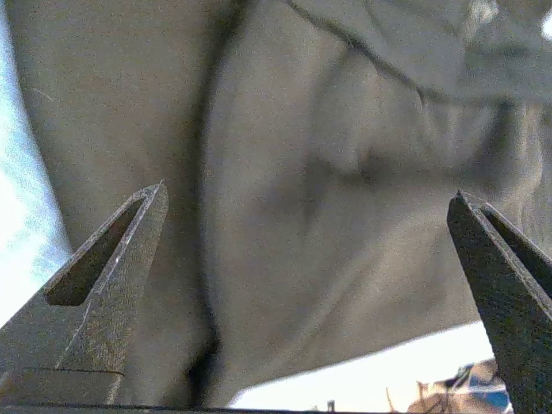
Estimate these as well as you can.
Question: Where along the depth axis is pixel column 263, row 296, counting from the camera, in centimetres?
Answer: 22.5

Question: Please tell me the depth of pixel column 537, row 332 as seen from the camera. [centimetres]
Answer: 8.2

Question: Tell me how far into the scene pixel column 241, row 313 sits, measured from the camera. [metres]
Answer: 0.219

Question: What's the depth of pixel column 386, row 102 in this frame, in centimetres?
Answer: 28.3

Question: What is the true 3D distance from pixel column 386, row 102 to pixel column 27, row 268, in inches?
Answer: 9.9

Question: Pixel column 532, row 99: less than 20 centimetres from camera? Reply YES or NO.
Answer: NO

